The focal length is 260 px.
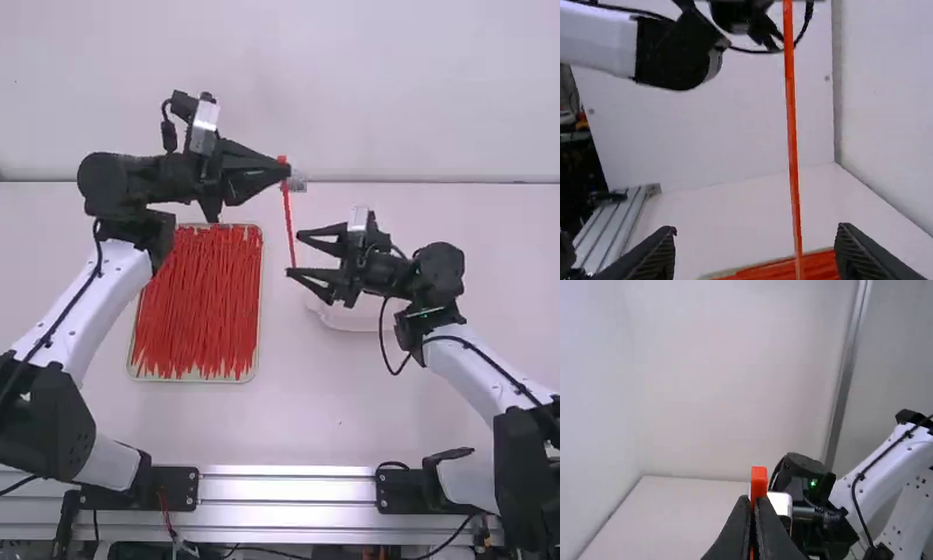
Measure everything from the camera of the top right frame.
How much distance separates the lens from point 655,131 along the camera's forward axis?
803 millimetres

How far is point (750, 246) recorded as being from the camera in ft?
1.861

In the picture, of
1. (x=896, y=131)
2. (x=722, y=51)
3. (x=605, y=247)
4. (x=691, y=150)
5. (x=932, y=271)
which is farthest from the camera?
(x=691, y=150)

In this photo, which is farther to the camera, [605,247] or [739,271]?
[605,247]

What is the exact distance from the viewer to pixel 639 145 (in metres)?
0.809

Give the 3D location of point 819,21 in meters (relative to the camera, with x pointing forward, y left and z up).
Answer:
(0.792, -0.224, 0.364)

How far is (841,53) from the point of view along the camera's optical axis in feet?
2.722

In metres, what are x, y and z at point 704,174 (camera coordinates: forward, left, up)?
(0.864, 0.139, -0.115)

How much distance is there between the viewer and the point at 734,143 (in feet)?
2.789

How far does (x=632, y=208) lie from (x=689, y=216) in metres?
0.161

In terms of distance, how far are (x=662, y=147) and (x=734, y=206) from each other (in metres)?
0.297

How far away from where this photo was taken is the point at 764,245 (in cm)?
56.4

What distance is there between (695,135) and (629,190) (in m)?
0.271

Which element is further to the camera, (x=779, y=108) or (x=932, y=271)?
(x=779, y=108)

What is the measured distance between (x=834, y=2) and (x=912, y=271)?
2.913 feet

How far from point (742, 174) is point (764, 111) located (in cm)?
22.6

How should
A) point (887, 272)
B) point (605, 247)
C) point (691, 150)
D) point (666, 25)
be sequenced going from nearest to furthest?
point (887, 272)
point (666, 25)
point (605, 247)
point (691, 150)

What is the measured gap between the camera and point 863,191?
2.387 ft

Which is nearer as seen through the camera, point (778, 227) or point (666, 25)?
point (666, 25)

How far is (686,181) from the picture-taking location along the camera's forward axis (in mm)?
862

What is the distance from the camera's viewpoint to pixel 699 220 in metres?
0.682

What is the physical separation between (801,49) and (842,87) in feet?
0.618

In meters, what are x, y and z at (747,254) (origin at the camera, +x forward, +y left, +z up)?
(0.544, -0.003, -0.243)
